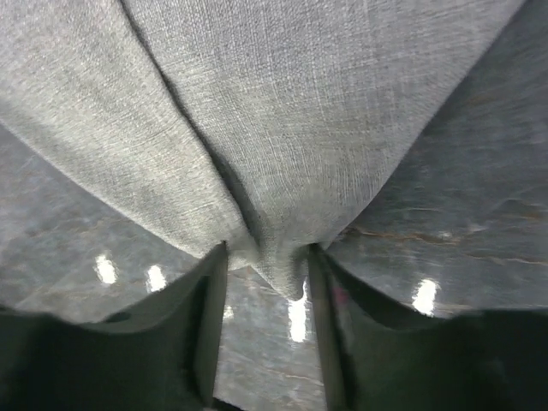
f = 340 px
**What's the depth to point (194, 360)? Report lengths in mm. Number only.**
79

**Can you tell me which is farther away, point (438, 219) or point (122, 217)?**
point (122, 217)

**how far is point (163, 139) from point (189, 258) in real life
Report lengths in mm. Number only.**
79

**Distance, point (257, 294) to point (194, 360)? Report lengths in mm. Number only.**
108

**From where this photo was taken, how far away is point (163, 139)? Report lengths in mm. Number only.**
142

